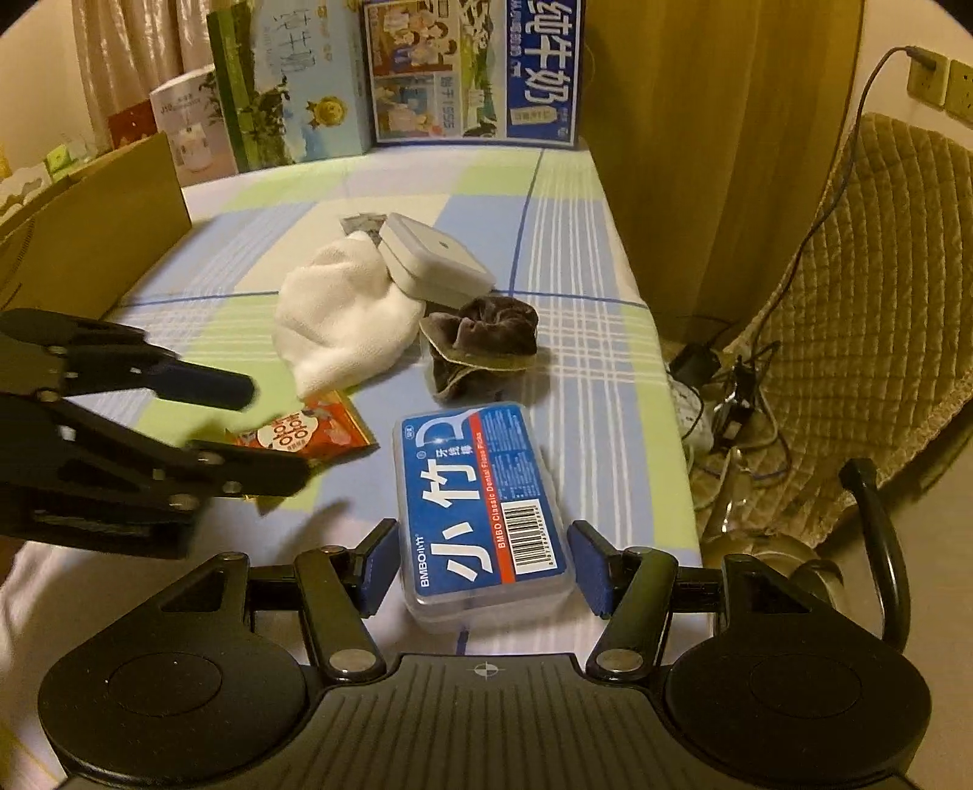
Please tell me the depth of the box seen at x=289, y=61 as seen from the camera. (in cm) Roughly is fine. 41 cm.
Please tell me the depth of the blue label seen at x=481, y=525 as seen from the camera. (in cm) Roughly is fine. 13 cm.
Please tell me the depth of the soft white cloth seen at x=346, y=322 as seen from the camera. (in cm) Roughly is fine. 23 cm.
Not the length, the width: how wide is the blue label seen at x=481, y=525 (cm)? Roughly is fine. 4 cm.
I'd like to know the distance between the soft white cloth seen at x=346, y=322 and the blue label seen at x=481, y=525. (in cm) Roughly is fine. 15 cm.
